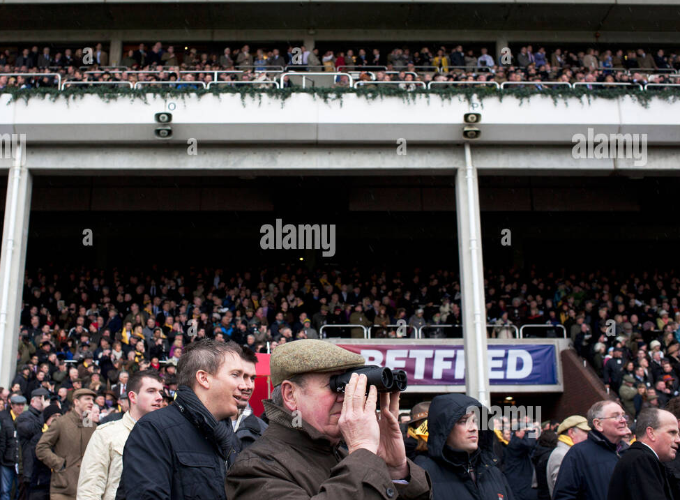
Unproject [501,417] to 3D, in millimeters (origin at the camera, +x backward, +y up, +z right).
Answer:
(-10005, -2371, 2272)

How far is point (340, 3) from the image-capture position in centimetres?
2177

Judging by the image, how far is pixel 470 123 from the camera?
15.5 metres

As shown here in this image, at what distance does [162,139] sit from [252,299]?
462 centimetres

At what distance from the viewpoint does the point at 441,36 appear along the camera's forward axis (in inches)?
922

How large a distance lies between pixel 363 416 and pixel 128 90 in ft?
48.3

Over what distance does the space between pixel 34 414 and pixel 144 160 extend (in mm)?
8619

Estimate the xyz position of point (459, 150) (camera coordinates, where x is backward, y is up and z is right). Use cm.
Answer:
(-1611, 225, 268)

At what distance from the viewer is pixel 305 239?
21.1 meters

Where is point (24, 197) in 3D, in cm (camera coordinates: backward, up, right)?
(-1547, 118, -712)

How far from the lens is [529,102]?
15.6 meters

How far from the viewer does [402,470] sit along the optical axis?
6.79 feet

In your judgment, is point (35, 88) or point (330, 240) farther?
point (330, 240)

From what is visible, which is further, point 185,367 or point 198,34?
point 198,34

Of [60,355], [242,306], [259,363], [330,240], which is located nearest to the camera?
[259,363]

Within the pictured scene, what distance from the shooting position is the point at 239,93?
1531 cm

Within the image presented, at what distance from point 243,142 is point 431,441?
12859mm

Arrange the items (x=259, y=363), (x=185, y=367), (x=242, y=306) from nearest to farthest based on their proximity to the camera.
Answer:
(x=185, y=367) < (x=259, y=363) < (x=242, y=306)

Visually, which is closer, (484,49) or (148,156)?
(148,156)

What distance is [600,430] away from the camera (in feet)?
15.7

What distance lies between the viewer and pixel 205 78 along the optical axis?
19302 mm

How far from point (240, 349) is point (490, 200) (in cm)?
1830

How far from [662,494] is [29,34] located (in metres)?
24.0
